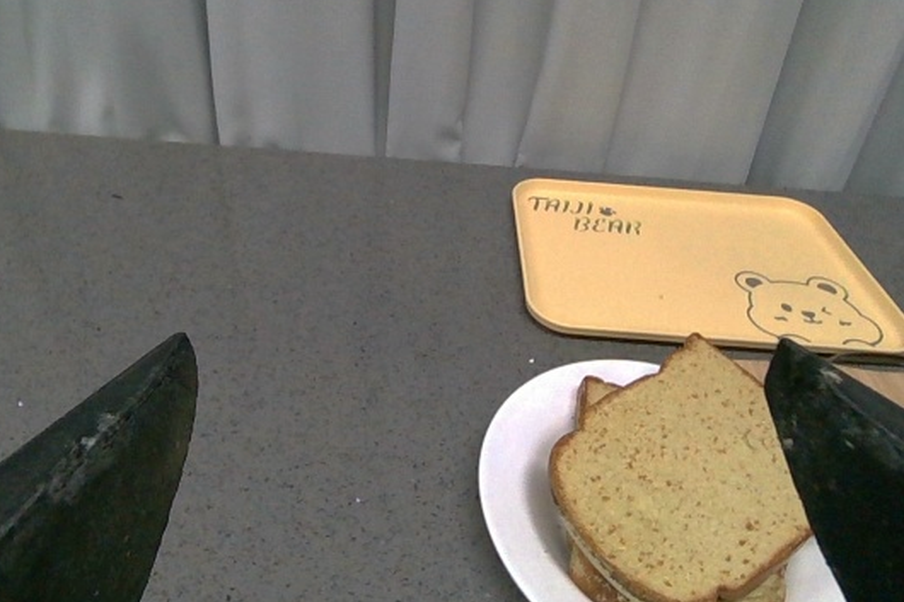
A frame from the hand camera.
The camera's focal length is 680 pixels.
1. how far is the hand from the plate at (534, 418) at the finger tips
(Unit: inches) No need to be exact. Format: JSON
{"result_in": 13}
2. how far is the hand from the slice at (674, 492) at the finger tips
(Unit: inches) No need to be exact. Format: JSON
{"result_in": 11}
